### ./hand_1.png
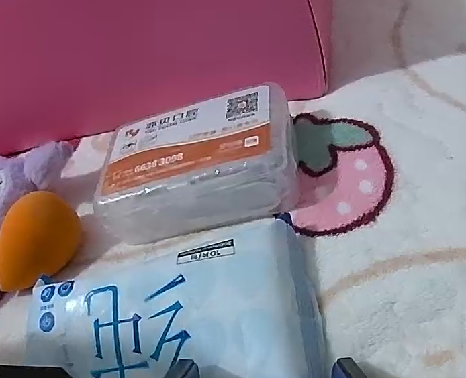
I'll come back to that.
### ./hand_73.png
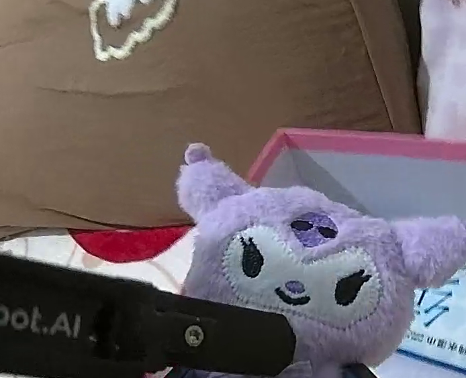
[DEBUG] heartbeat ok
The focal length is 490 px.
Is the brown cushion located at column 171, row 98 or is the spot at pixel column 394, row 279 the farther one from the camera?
The brown cushion located at column 171, row 98.
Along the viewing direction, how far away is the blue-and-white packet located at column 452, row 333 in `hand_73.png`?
29.7 cm.
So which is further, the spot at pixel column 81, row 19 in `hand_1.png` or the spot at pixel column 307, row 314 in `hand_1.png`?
The spot at pixel column 81, row 19 in `hand_1.png`.
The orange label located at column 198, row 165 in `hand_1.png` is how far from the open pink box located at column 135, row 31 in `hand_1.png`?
9.3 cm.
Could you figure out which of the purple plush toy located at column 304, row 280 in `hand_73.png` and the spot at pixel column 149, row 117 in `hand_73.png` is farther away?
The spot at pixel column 149, row 117 in `hand_73.png`.
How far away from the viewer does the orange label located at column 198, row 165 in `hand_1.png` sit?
22.3 cm.
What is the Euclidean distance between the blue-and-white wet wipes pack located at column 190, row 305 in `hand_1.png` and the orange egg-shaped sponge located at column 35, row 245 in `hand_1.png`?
10.2 cm.
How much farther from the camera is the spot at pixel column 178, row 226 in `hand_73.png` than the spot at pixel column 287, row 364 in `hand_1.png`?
34.1 cm.
